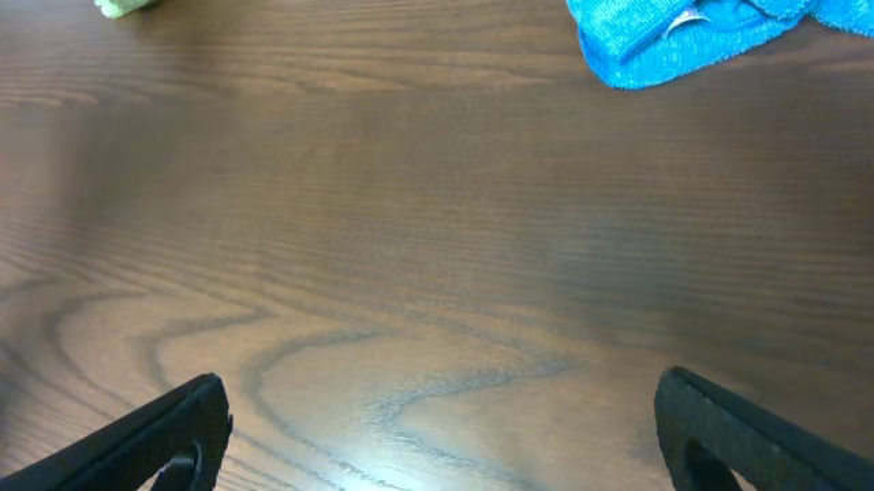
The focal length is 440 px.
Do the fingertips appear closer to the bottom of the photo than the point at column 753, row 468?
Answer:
no
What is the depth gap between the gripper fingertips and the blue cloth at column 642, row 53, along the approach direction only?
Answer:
21.5 centimeters
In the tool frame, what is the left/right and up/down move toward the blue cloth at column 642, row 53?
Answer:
12.3 centimeters to the right / 6.5 centimeters up
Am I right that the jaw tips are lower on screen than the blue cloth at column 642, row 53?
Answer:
yes
